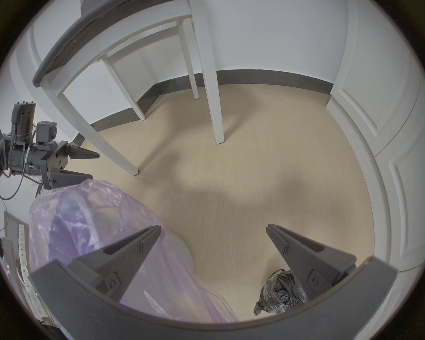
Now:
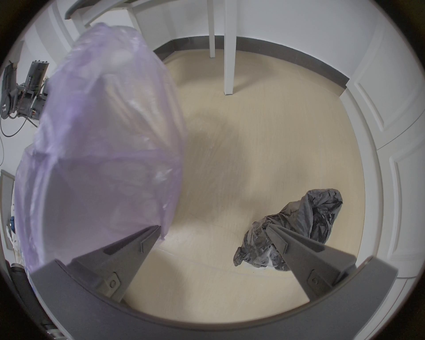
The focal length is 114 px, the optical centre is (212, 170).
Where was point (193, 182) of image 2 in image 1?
[204, 247]
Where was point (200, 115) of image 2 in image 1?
[197, 173]
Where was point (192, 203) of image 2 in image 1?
[207, 266]
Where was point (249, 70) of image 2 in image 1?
[235, 107]
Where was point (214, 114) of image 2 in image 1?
[211, 170]
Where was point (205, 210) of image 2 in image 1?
[221, 270]
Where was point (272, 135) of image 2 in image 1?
[272, 180]
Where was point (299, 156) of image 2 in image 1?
[301, 195]
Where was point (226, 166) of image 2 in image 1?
[233, 226]
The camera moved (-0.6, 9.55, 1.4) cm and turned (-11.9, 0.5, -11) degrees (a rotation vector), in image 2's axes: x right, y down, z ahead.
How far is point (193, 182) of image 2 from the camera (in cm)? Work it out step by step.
In image 1: (204, 247)
Lens distortion: too large to triangulate
Depth ≈ 26.3 cm
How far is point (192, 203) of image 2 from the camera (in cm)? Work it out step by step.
In image 1: (207, 266)
Lens distortion: too large to triangulate
Depth ≈ 24.9 cm
